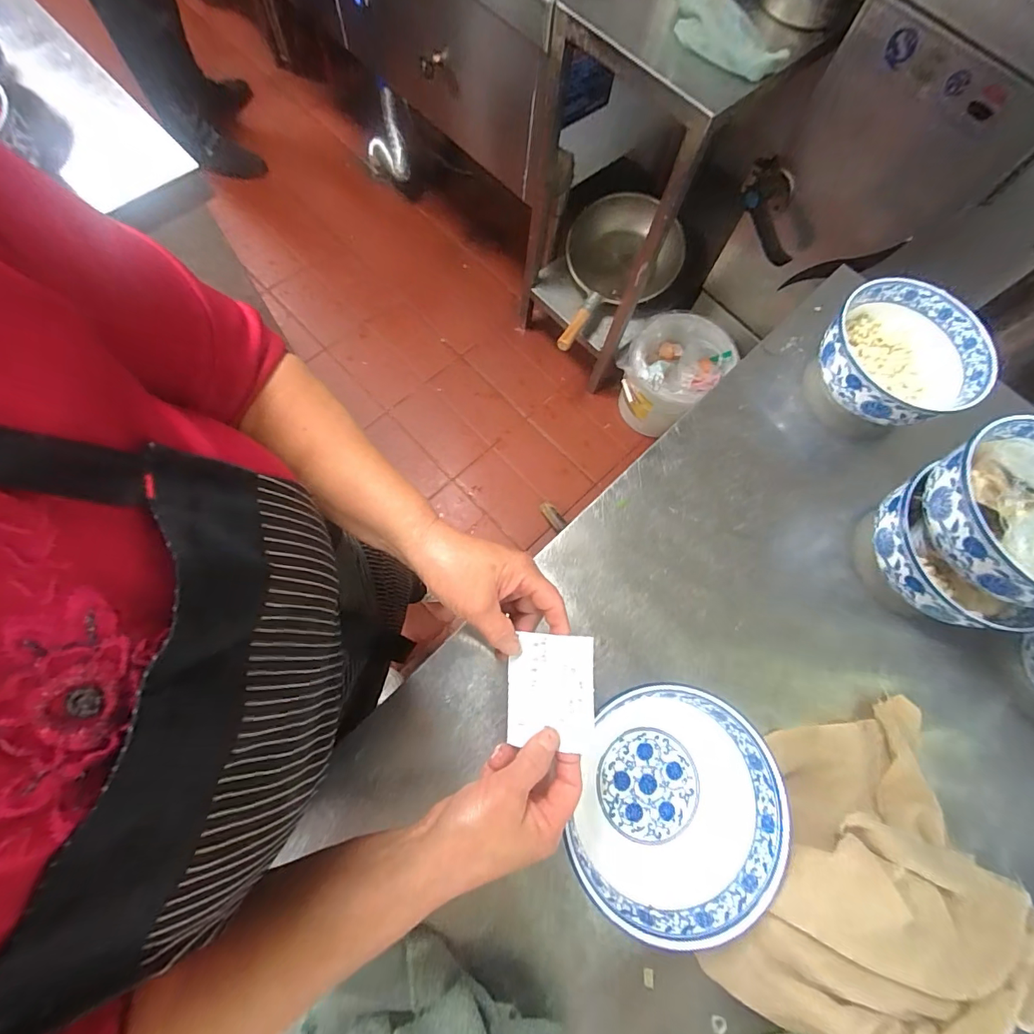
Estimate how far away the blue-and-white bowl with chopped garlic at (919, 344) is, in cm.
54.1
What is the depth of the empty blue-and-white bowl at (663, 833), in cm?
38.7
